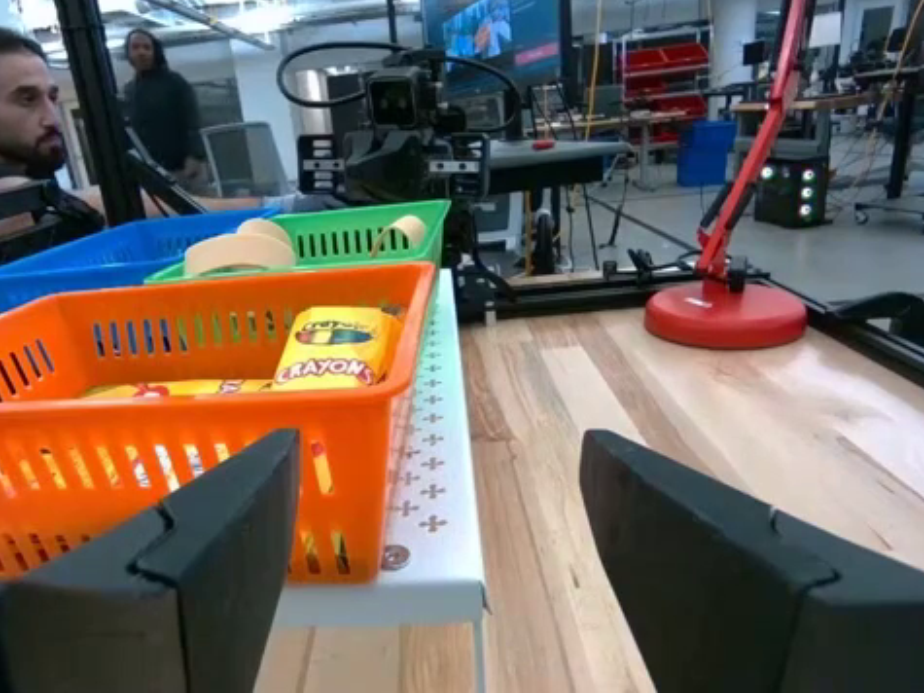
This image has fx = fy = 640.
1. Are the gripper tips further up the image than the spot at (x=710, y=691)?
yes
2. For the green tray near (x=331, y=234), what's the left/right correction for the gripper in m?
left: 0.040 metres
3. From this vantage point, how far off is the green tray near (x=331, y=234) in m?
~0.364 metres
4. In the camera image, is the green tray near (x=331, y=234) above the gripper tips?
yes
